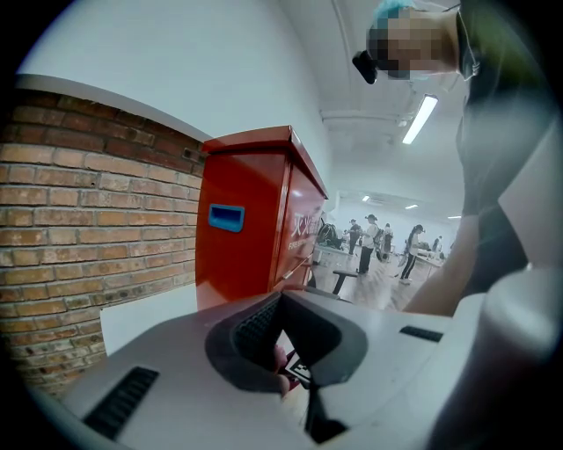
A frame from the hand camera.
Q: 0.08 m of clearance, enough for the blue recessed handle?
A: yes
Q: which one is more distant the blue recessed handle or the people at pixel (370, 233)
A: the people
